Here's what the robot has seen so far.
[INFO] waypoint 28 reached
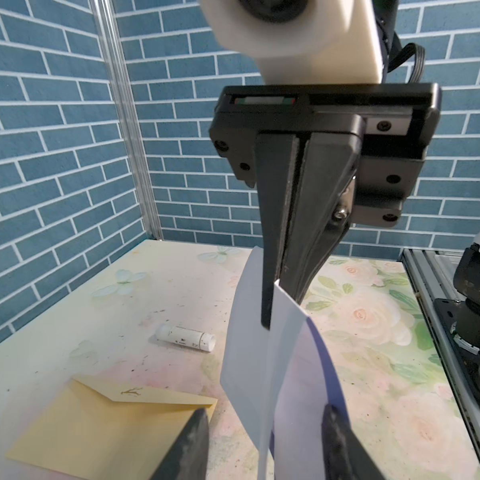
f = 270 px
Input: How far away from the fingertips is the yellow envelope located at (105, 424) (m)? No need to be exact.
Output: about 0.34 m
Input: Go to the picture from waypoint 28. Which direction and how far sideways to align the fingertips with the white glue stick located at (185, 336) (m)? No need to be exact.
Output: left: 0.12 m
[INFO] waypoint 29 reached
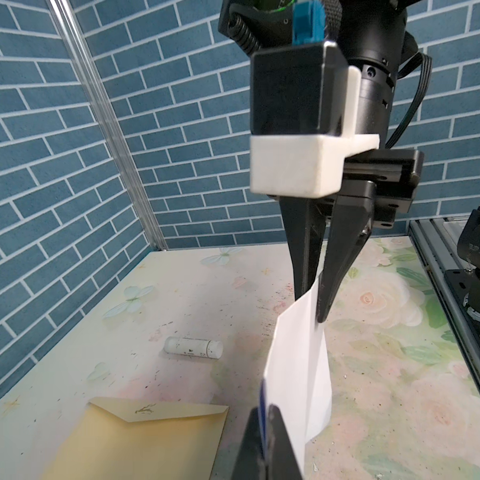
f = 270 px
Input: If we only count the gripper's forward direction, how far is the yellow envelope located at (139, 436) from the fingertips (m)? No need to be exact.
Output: about 0.16 m
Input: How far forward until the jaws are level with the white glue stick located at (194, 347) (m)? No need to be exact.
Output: about 0.27 m
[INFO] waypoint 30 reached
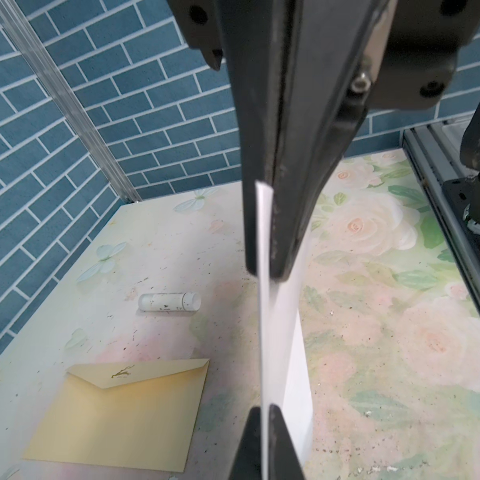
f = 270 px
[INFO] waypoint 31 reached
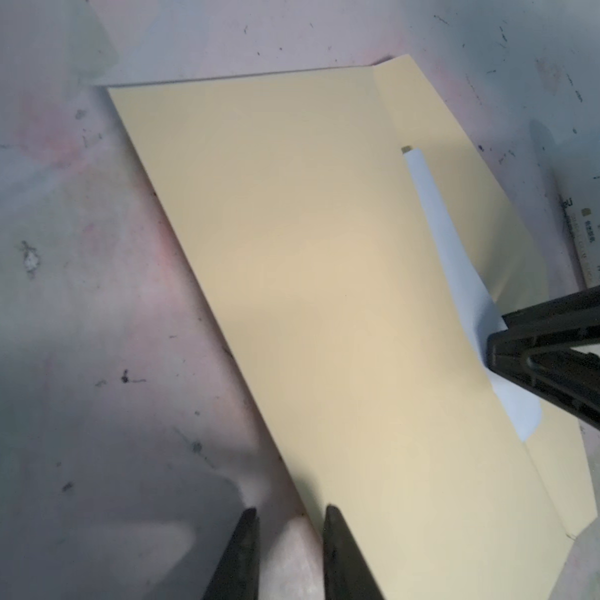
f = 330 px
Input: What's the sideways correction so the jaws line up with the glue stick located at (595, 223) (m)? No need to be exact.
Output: right: 0.17 m
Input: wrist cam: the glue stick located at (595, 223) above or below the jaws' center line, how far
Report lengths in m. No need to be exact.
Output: up: 0.05 m
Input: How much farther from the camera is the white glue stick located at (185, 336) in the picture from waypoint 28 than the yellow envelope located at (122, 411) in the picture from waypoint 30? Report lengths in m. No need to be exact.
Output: 0.10 m
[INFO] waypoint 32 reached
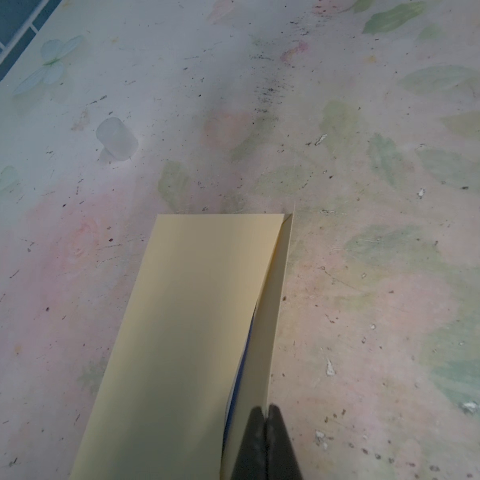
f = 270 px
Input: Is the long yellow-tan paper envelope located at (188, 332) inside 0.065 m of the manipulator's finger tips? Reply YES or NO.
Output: NO
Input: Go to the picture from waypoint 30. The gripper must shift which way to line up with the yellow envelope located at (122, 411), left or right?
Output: left
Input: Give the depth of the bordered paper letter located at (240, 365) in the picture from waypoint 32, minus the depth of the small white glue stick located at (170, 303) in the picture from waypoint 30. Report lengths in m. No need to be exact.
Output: -0.25 m
